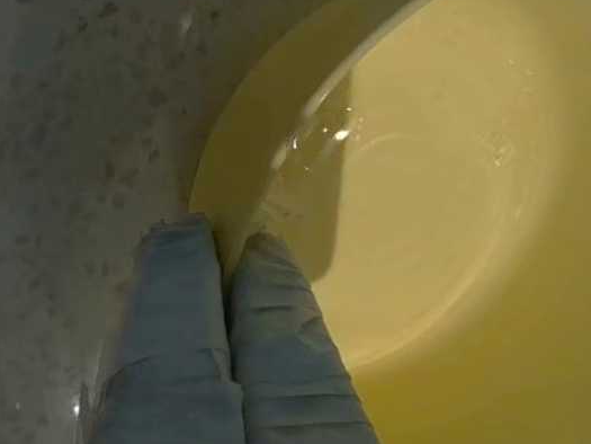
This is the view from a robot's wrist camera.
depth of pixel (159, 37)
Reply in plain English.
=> The depth is 144 millimetres.
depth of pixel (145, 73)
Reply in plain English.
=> The depth is 145 millimetres.
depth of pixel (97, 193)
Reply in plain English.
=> The depth is 147 millimetres.
